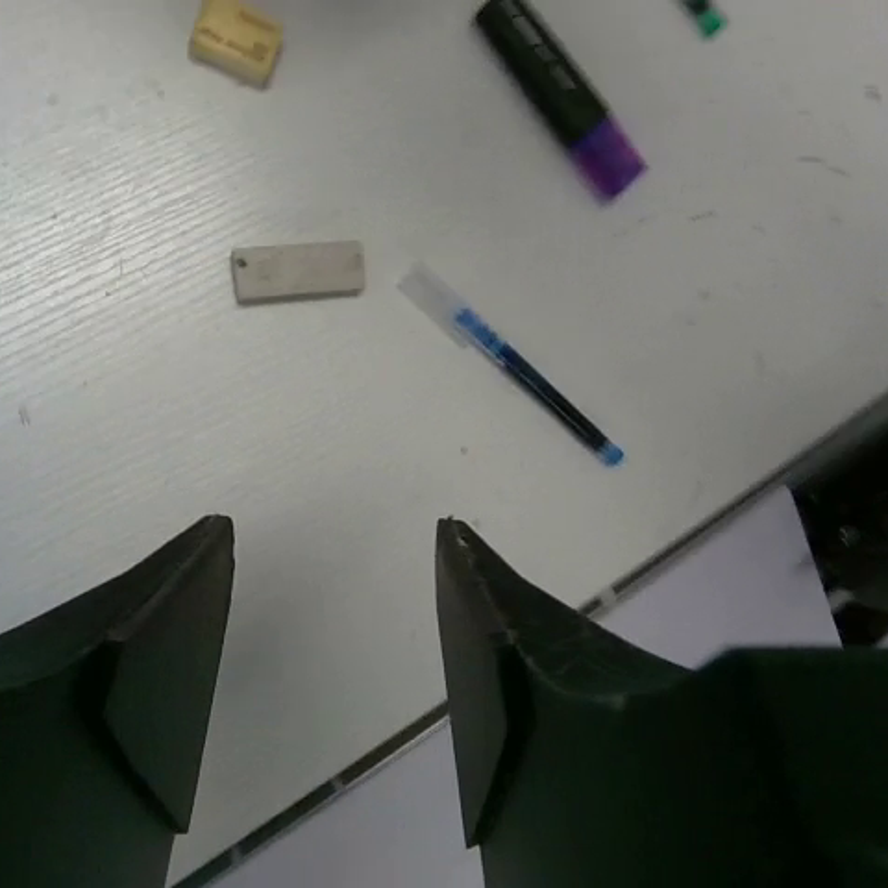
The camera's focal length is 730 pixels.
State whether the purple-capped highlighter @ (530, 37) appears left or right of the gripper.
right
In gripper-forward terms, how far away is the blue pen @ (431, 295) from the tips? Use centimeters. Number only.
18.0
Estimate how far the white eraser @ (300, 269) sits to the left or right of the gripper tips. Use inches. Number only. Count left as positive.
0.8
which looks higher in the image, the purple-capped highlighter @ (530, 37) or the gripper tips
the purple-capped highlighter @ (530, 37)
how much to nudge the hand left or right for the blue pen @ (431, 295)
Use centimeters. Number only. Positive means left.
-3.7
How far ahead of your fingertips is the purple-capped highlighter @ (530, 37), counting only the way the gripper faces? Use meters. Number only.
0.265
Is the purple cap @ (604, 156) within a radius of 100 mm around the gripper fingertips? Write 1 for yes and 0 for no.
0
